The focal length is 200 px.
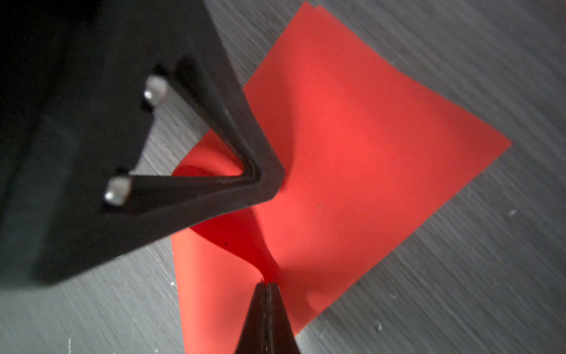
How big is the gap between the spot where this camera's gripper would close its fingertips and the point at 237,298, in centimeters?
1.9

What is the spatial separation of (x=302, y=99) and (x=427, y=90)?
5.2 cm

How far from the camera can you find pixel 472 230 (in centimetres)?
8.2

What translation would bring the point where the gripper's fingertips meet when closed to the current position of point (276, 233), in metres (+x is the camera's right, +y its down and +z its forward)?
(0.003, -0.025, 0.005)

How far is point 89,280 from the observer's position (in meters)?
0.133

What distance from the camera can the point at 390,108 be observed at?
85mm

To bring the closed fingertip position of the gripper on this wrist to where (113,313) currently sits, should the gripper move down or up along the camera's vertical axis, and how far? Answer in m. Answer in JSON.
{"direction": "down", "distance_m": 0.032}

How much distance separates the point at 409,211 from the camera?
0.281 ft

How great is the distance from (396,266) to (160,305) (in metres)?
0.132

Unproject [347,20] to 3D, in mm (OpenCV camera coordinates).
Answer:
(34, -67, 89)

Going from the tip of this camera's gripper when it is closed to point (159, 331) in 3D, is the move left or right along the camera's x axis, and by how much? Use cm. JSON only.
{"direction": "left", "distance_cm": 6.8}

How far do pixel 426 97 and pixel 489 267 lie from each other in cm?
7.0

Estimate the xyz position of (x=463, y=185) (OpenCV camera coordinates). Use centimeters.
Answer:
(7.9, 0.2, 8.2)

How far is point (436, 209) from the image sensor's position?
0.276ft

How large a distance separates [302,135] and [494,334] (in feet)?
0.366

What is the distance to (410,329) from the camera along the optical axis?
89 millimetres

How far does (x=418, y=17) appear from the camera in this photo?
0.273 feet

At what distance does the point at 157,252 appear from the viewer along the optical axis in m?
0.119

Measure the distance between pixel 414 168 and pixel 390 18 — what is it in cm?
6.1

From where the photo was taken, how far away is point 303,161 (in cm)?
9.4

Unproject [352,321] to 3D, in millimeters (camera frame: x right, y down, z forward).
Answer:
(39, 64, 95)

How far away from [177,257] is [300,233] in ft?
0.220
